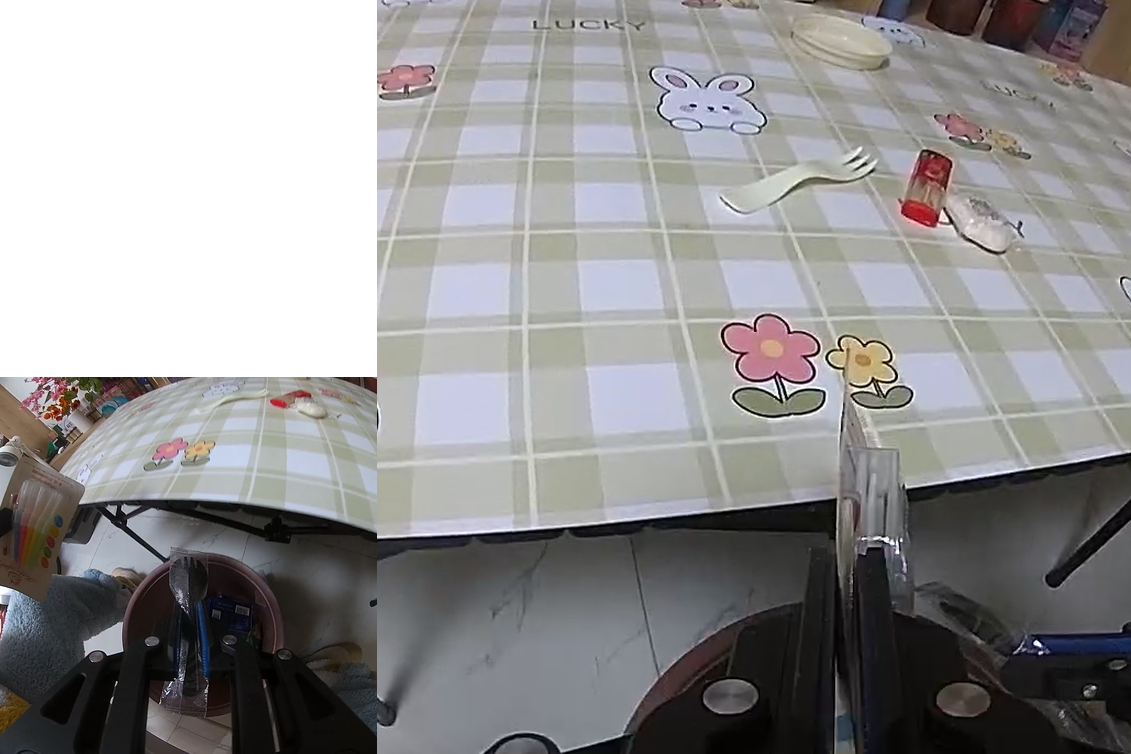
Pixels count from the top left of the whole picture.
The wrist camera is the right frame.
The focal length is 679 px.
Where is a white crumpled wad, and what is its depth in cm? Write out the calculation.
Pixel: (985, 222)
Edges: (946, 198), (1010, 246)
Apparent span = √((1010 - 946)² + (246 - 198)²) = 80 px
Physical span ≈ 4.8 cm
Distance from the camera = focal length · physical span / apparent span = 679 · 4.8 / 80 = 40.7 cm
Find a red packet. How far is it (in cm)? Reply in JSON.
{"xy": [926, 187], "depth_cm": 39.9}
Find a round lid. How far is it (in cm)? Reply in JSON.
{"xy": [842, 41], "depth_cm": 56.0}
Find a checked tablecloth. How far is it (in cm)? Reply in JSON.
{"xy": [518, 277], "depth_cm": 26.2}
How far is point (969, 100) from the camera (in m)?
0.559
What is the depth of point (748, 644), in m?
0.091
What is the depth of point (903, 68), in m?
0.563
